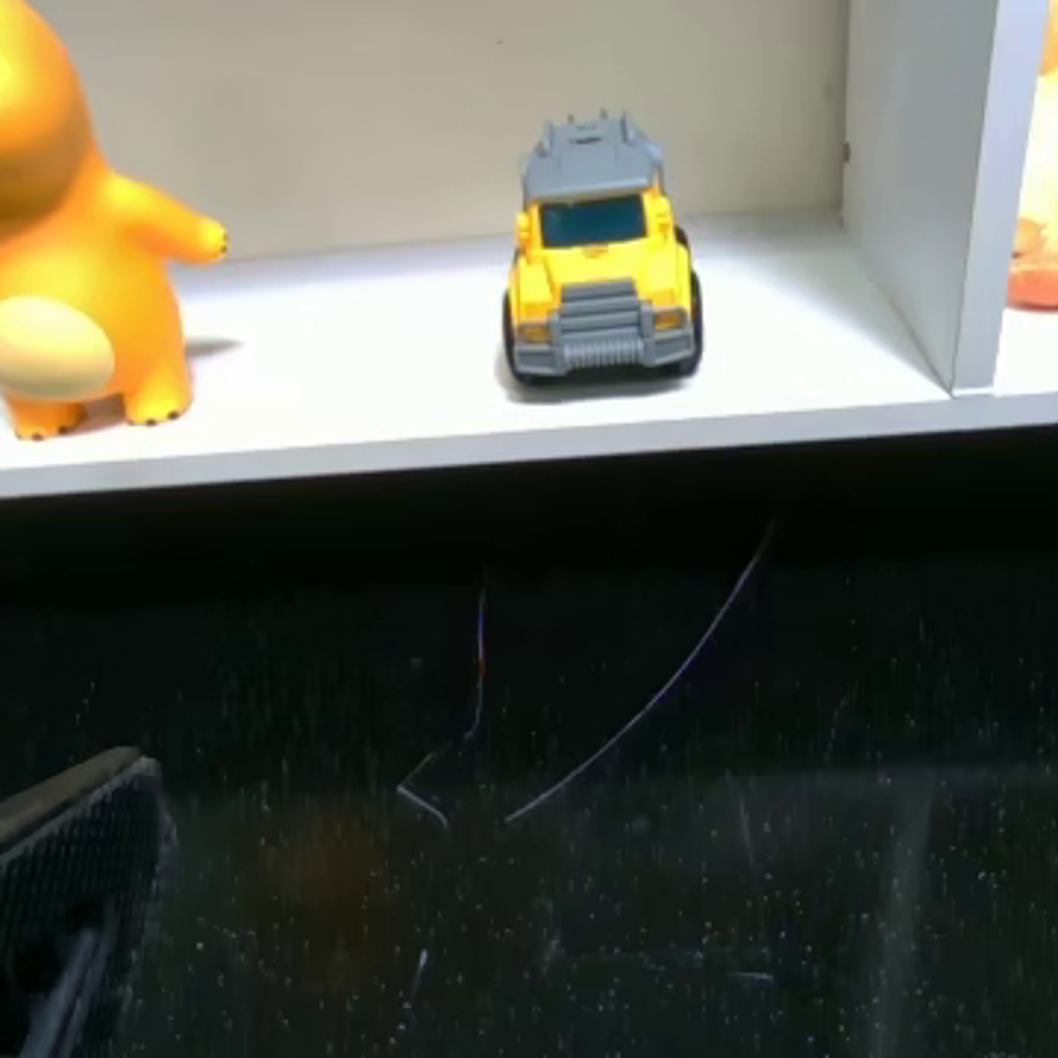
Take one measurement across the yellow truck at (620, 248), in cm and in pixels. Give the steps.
Physical size ≈ 5.5 cm
Endpoints: (515, 248), (689, 248)
Size in the image = 689 - 515 = 174 px
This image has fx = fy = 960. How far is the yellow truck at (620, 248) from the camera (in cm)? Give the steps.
Distance = focal length · physical size / size in the image = 960 · 5.5 / 174 = 30.3 cm
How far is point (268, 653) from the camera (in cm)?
37.2
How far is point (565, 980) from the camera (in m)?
0.25
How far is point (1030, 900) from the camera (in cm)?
25.1
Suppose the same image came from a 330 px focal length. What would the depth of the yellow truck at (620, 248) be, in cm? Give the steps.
Distance = focal length · physical size / size in the image = 330 · 5.5 / 174 = 10.4 cm
